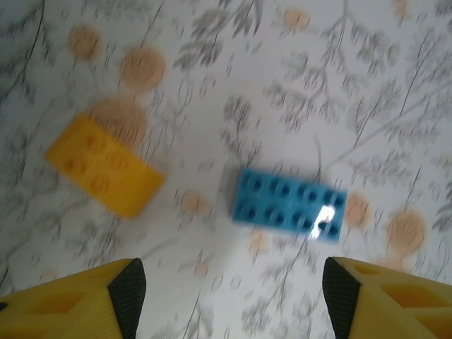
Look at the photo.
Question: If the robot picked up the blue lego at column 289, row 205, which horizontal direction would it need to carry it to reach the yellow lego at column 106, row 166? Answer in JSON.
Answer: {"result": "left"}

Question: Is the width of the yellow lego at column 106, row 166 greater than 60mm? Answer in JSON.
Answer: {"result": false}

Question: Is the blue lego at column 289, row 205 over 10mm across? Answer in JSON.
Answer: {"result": true}

